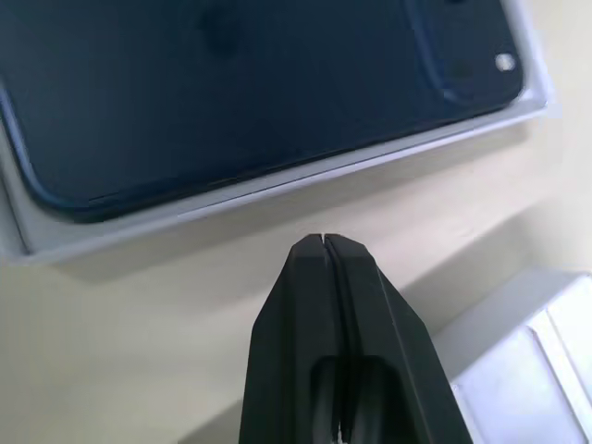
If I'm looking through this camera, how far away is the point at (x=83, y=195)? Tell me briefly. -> The camera is separated from the point at (x=83, y=195) by 98 mm.
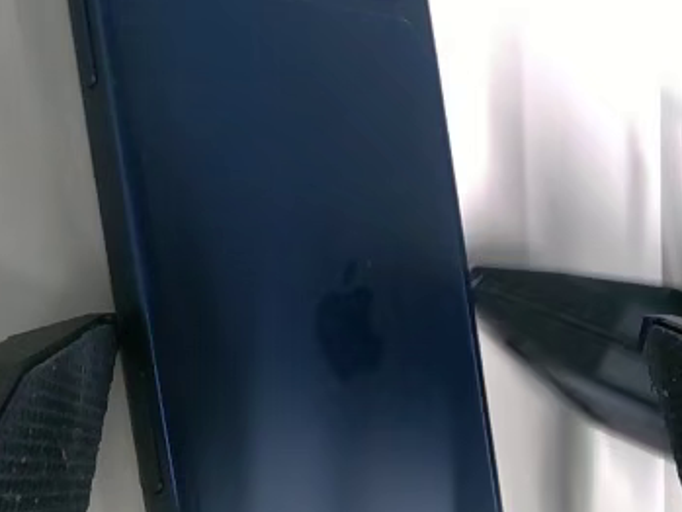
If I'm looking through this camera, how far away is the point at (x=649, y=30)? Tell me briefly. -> The camera is separated from the point at (x=649, y=30) by 246 mm.
